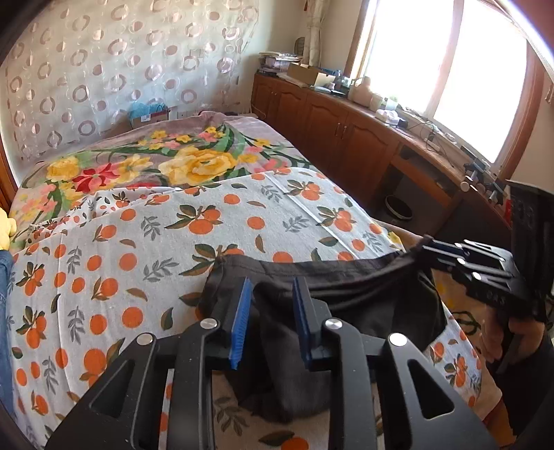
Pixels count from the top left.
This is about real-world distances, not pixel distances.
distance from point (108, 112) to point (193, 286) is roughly 1792mm
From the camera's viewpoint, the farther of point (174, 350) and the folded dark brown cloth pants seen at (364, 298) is the folded dark brown cloth pants seen at (364, 298).
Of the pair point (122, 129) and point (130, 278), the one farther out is point (122, 129).
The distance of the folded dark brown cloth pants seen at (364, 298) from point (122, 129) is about 1902mm.
